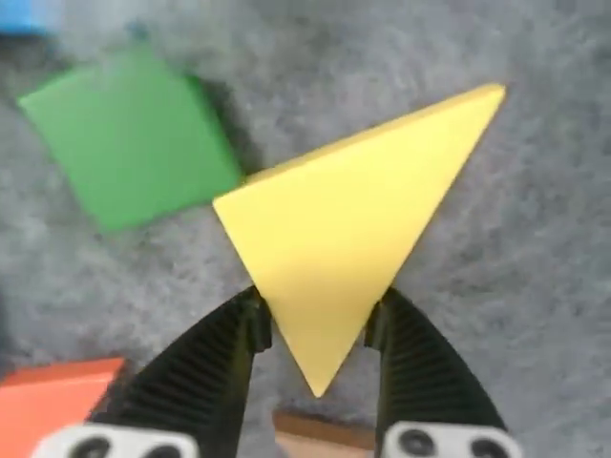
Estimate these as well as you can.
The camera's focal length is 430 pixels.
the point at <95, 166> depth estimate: 9.5cm
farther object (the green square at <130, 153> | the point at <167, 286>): the point at <167, 286>
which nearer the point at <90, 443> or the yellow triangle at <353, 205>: the point at <90, 443>
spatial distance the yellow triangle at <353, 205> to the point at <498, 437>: 5.4cm
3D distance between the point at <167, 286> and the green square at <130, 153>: 3.9cm
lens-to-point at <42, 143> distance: 10.0cm
